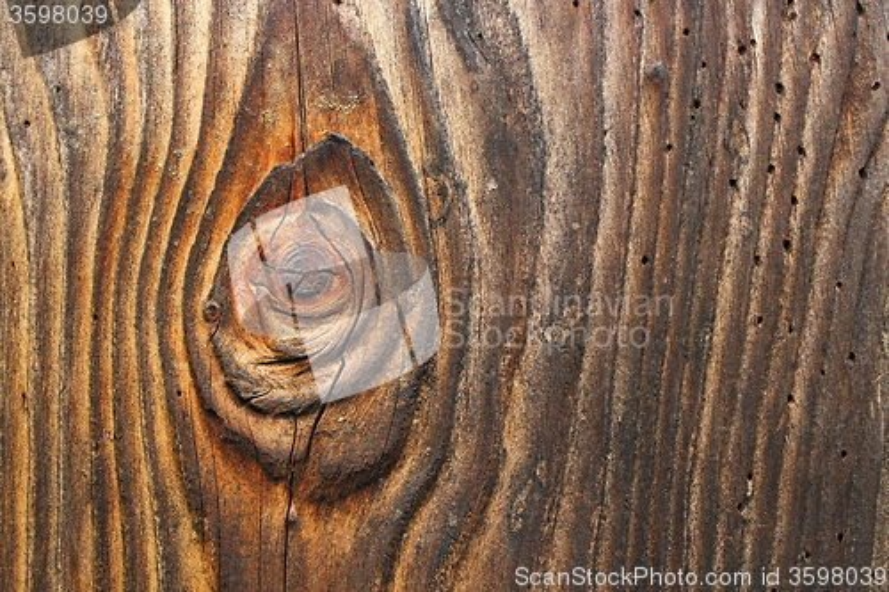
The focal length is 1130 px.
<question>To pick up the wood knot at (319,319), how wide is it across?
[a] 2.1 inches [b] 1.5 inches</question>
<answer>a</answer>
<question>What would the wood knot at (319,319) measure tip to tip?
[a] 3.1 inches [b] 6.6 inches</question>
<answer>a</answer>
